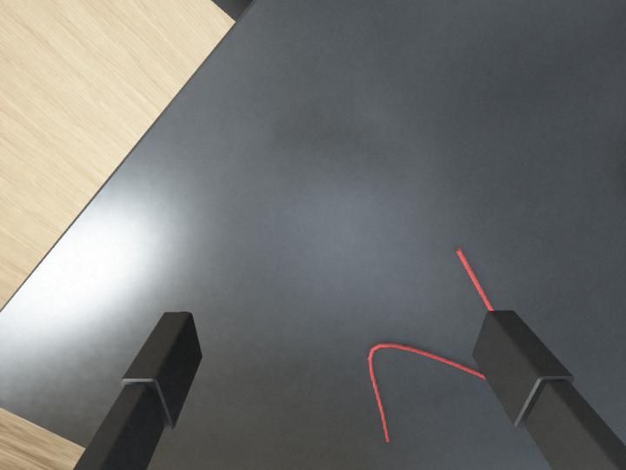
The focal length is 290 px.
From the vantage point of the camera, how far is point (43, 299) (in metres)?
0.229

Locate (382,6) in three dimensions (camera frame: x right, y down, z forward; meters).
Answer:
(0.035, -0.114, 0.146)

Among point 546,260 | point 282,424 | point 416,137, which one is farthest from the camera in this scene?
point 282,424

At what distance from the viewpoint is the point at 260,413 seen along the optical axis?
289 mm

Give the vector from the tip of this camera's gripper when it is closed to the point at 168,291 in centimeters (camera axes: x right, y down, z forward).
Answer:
(-12.0, 0.8, 12.1)

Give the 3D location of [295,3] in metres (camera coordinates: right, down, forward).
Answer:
(-0.009, -0.115, 0.146)

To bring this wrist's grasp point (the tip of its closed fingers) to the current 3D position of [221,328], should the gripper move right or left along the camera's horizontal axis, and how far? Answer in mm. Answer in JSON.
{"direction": "left", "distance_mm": 84}

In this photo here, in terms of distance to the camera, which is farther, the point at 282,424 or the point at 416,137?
the point at 282,424

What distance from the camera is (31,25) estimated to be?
910 millimetres

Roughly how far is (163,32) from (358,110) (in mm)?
1055

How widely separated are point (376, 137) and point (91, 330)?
0.269 m

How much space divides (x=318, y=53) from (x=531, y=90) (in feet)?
0.391

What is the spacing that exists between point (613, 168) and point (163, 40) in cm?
114.4

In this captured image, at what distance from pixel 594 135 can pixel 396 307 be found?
163 mm

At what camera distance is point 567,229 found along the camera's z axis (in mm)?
198

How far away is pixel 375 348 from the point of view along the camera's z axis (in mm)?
245

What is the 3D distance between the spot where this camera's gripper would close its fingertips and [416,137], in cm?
12.8

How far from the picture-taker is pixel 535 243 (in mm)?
203

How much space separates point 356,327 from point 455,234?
0.105 metres

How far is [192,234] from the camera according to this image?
203 mm

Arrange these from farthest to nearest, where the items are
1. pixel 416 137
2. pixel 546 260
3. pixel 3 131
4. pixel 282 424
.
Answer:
pixel 3 131 → pixel 282 424 → pixel 546 260 → pixel 416 137

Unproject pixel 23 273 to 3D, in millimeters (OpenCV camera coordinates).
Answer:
(-1299, 174, 1316)

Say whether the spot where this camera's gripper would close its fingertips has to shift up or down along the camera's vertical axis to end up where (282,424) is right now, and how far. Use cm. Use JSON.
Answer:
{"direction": "down", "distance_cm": 15.6}

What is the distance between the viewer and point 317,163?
0.181 metres

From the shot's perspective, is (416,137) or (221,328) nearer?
(416,137)

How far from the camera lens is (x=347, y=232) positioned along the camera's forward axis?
0.201m
